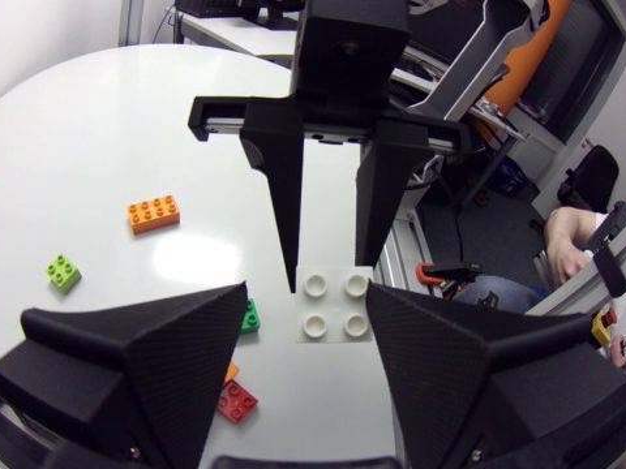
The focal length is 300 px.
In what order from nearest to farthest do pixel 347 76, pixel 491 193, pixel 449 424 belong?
1. pixel 449 424
2. pixel 347 76
3. pixel 491 193

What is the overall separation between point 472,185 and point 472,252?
0.445 m

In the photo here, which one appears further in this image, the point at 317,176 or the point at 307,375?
the point at 317,176

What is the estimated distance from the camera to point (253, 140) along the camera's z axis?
0.129 meters

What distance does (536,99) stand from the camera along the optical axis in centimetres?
216.0

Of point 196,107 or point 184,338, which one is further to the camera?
point 196,107

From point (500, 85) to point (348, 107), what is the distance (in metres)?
2.110

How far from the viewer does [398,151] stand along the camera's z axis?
0.134m

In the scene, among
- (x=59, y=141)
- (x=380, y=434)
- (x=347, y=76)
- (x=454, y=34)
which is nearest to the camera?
(x=347, y=76)

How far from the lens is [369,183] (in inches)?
5.64

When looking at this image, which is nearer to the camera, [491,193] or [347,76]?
[347,76]

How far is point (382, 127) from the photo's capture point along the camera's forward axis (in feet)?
0.454

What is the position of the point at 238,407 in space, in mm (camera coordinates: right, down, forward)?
(-64, 153, 224)

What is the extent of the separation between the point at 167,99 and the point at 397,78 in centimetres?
103.2

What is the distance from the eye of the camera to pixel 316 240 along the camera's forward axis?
1.309 ft

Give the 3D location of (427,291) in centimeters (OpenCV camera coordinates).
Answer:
(14.4, 7.3, 35.1)

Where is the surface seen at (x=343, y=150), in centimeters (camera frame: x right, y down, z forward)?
(6.1, -16.4, 56.4)

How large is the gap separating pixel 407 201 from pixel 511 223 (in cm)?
226.2

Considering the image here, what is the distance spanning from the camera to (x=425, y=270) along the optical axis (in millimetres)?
353

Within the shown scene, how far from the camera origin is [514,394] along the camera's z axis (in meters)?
0.038

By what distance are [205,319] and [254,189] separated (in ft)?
1.157

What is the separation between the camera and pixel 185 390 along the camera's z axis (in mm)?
69

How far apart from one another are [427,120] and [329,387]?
0.262 metres
